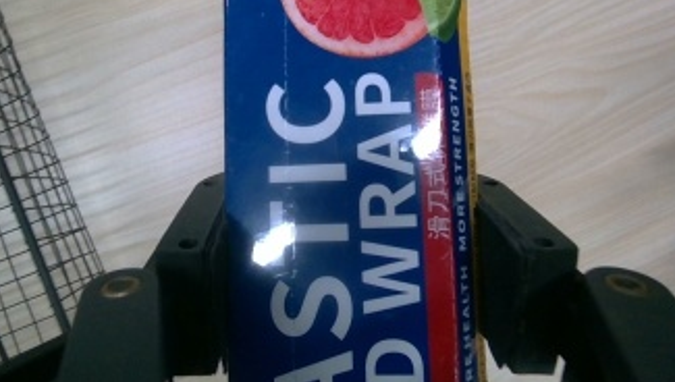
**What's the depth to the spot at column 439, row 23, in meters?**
0.084

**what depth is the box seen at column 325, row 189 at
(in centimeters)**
8.2

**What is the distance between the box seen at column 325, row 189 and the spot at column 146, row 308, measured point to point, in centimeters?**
3.6

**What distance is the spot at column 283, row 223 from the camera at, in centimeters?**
8.2

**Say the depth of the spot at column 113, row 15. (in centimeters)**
26.8

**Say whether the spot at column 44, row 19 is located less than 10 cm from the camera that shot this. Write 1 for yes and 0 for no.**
0

